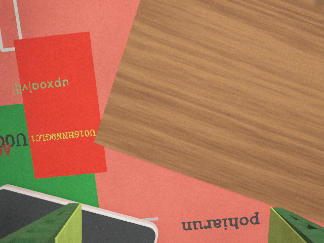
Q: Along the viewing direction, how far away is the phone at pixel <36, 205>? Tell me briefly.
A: 230 millimetres, roughly.
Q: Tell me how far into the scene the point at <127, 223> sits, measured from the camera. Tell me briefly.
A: Somewhere near 230 millimetres.
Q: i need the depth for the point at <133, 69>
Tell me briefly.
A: Approximately 224 millimetres.
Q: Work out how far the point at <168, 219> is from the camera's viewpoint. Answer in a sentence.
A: The depth is 237 millimetres.
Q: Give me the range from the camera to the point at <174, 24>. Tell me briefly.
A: Approximately 219 millimetres.
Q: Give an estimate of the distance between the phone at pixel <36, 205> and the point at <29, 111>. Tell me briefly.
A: About 81 millimetres apart.
